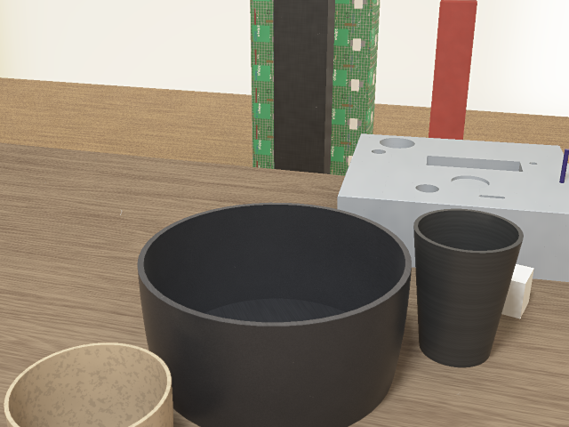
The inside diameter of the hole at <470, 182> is 3.5 centimetres.
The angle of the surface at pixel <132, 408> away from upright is 6 deg.
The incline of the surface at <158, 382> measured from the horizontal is 89 deg.
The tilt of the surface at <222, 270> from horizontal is 85 deg.
